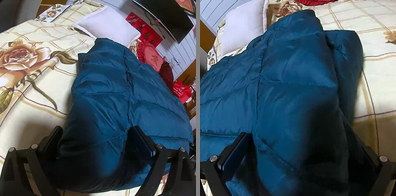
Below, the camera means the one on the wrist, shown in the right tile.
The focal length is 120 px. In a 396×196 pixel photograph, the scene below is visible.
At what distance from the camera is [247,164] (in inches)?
3.45

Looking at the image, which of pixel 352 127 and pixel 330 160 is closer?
pixel 330 160

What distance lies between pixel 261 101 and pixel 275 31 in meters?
0.121

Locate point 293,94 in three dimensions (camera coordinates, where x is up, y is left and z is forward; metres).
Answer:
(0.003, 0.003, 0.082)

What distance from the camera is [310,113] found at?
7.0cm

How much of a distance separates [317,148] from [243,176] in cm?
7.7

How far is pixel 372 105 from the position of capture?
0.373 ft

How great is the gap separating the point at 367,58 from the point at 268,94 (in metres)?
0.157

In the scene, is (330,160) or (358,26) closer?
(330,160)

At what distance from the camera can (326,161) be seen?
6.2 cm

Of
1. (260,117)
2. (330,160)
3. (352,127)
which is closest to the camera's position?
(330,160)

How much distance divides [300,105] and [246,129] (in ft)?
0.227

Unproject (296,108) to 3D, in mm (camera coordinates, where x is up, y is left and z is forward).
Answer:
(-7, 1, 74)

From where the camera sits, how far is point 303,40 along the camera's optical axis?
0.106m

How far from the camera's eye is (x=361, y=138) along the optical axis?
0.335 feet

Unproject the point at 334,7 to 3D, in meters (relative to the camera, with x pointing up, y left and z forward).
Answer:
(0.368, -0.150, 0.349)

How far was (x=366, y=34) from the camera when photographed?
185 mm

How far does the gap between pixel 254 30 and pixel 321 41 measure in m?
0.634

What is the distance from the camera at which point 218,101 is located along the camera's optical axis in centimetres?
13.8

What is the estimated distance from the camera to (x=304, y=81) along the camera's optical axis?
8.5 centimetres

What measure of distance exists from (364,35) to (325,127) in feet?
0.724

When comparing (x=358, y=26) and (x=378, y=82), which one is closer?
(x=378, y=82)

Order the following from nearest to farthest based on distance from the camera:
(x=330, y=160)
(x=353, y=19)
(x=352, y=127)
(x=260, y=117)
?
(x=330, y=160) < (x=260, y=117) < (x=352, y=127) < (x=353, y=19)
